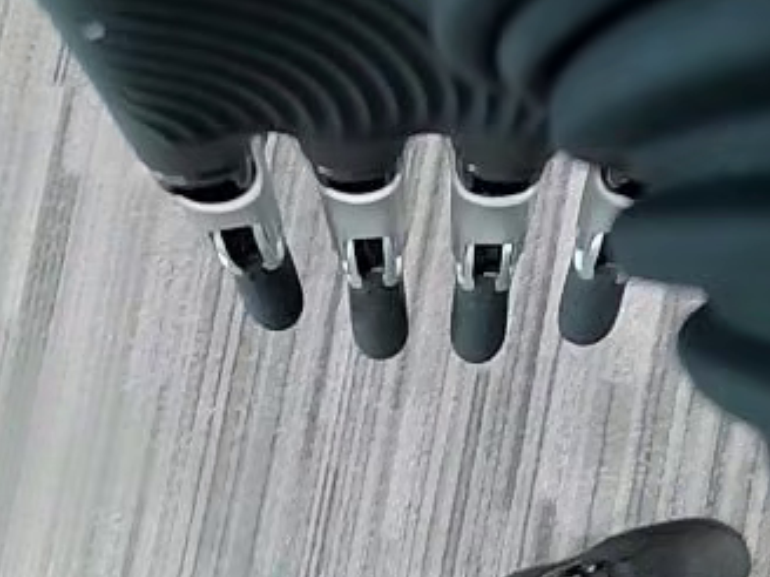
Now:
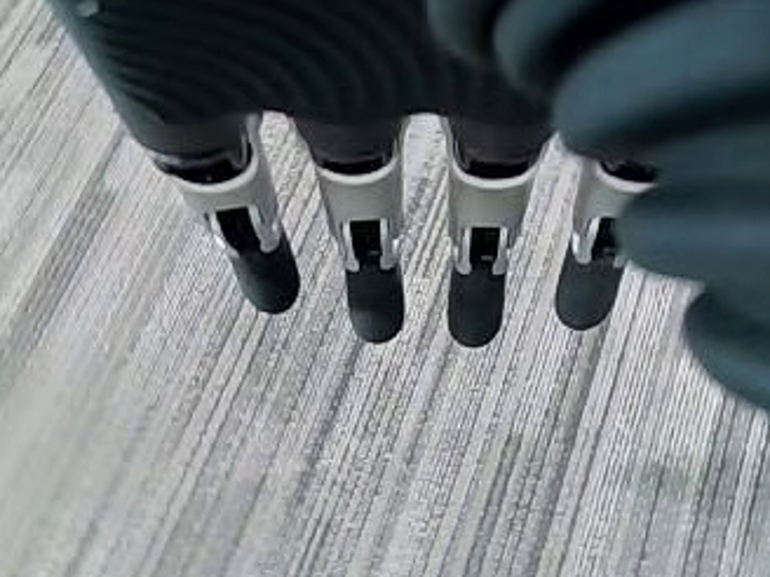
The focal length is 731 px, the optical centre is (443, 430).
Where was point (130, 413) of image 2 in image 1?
[147, 396]
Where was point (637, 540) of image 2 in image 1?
[604, 454]
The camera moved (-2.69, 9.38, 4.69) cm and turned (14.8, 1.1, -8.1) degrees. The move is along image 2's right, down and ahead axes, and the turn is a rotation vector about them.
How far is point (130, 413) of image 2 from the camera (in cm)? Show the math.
Same point in image 1: (147, 396)
Lens distortion: small
With the camera's turn undone = (147, 396) rotated by (-14.8, -1.1, 8.1) degrees = (121, 543)
Disparity in y = 543 - 413 = 130 px
Pixels from centre = 543 - 430 = 113 px
Depth = (focal length · move down - pixels from centre · move ahead) / disparity = (731 · 9.38 - 113 · 4.69) / 130 = (6856.78 - 529.97) / 130 = 6326.81 / 130 = 48.7 cm
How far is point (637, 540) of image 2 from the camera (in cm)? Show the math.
Same point in image 1: (604, 454)
Lens distortion: small
With the camera's turn undone = (604, 454) rotated by (-14.8, -1.1, 8.1) degrees = (578, 671)
Disparity in y = 671 - 540 = 131 px
Pixels from centre = 671 - 430 = 241 px
Depth = (focal length · move down - pixels from centre · move ahead) / disparity = (731 · 9.38 - 241 · 4.69) / 131 = (6856.78 - 1130.29) / 131 = 5726.49 / 131 = 43.7 cm
